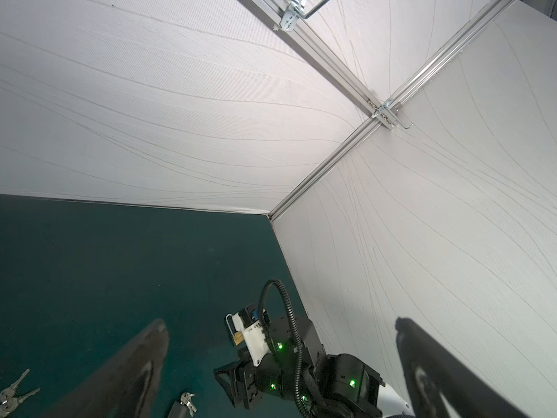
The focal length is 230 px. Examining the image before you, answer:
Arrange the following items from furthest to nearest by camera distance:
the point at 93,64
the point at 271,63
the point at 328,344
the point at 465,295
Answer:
the point at 328,344 → the point at 465,295 → the point at 271,63 → the point at 93,64

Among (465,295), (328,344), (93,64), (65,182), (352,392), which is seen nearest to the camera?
(352,392)

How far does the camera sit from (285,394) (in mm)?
363

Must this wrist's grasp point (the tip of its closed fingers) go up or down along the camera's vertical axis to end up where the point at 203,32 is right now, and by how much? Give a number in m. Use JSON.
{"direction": "up", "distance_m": 0.320}

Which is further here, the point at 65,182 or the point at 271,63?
the point at 65,182

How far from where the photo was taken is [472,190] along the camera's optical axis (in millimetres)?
592

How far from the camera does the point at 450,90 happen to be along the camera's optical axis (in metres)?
0.634

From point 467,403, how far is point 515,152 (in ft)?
2.360

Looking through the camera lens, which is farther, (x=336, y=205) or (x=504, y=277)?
(x=336, y=205)

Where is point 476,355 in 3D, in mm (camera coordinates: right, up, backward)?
(478, -330, -573)

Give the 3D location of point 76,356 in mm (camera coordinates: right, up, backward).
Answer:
(-357, -244, -427)

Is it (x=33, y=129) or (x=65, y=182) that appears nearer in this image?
(x=33, y=129)

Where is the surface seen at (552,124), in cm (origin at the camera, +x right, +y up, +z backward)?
(60.4, 17.3, -50.4)

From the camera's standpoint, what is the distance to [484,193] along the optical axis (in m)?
0.578

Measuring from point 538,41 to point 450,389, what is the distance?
81.8cm

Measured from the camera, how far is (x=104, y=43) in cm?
34.3

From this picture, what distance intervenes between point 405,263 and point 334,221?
0.261m

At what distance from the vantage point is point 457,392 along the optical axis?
66 millimetres

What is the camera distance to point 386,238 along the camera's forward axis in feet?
2.391

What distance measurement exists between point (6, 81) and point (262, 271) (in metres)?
0.696

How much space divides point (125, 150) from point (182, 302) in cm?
35.9

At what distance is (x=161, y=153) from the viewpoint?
54.7 cm

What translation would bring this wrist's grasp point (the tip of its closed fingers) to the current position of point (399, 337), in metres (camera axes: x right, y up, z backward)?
(0.050, -0.001, -0.001)

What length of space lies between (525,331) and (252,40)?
80.4 centimetres

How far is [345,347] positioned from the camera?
799 mm

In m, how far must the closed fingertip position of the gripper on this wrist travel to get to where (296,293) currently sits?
0.809

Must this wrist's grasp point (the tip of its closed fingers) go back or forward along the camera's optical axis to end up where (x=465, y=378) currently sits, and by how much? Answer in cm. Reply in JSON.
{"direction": "back", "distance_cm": 3.0}
